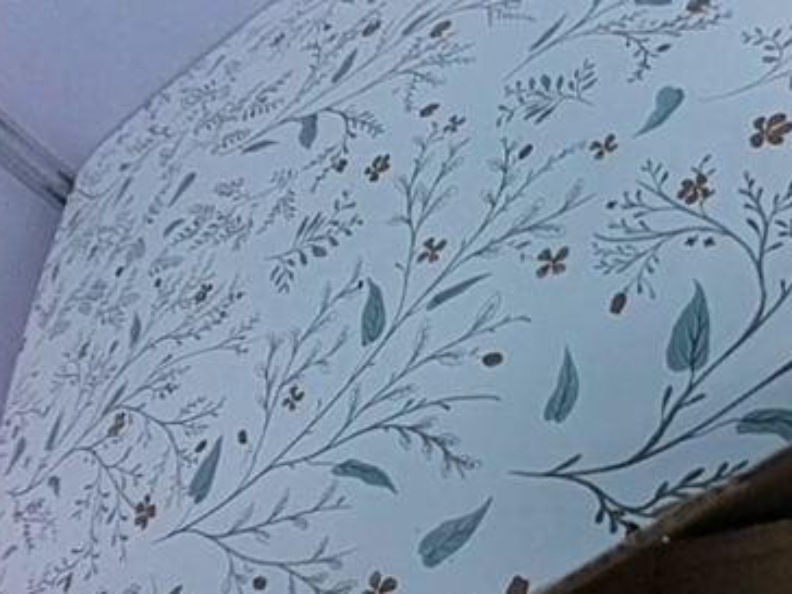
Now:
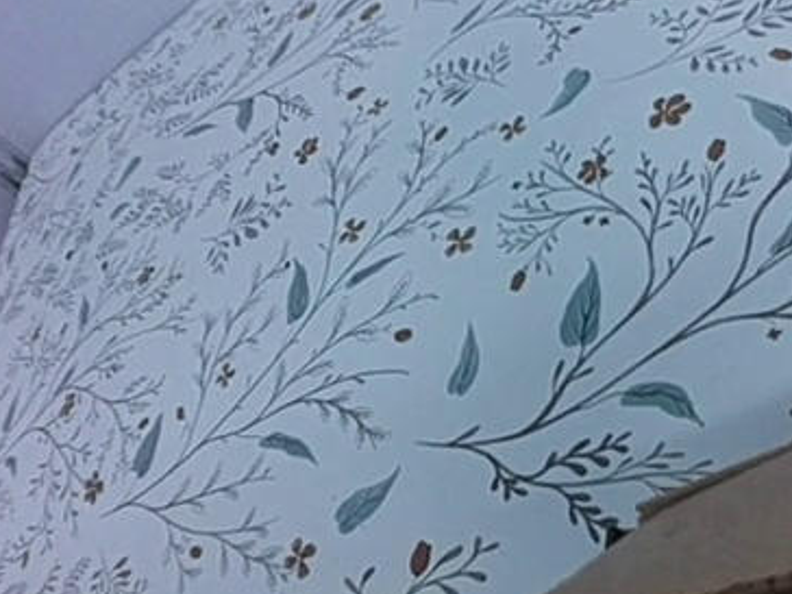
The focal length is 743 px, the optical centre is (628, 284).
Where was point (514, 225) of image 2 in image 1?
[611, 245]
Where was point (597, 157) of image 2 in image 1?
[697, 177]
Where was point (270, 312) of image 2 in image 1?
[343, 333]
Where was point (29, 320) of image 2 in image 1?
[75, 337]
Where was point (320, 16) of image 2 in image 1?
[386, 33]
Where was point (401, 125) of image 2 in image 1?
[481, 142]
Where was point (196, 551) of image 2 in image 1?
[261, 582]
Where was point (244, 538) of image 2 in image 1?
[315, 570]
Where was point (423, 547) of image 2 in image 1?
[518, 582]
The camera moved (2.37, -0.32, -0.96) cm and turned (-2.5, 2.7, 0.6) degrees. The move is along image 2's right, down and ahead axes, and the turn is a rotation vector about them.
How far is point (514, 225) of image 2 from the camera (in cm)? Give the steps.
In image 1: (611, 245)
Lens distortion: small
With the camera's turn undone = (611, 245) rotated by (2.5, -2.7, -0.6) degrees = (575, 213)
Parallax in x = 575 - 514 = 61 px
Pixels from centre = 575 - 628 = -53 px
Depth = (focal length * move right - pixels from centre * move ahead) / parallax = (743 * 2.37 - (-53) * (-0.96)) / 61 = (1760.91 - 50.88) / 61 = 1710.03 / 61 = 28.0 cm
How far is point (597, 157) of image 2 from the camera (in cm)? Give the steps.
In image 1: (697, 177)
Lens distortion: small
With the camera's turn undone = (697, 177) rotated by (2.5, -2.7, -0.6) degrees = (661, 144)
Parallax in x = 661 - 597 = 64 px
Pixels from centre = 661 - 628 = 33 px
Depth = (focal length * move right - pixels from centre * move ahead) / parallax = (743 * 2.37 - 33 * (-0.96)) / 64 = (1760.91 - (-31.68)) / 64 = 1792.59 / 64 = 28.0 cm
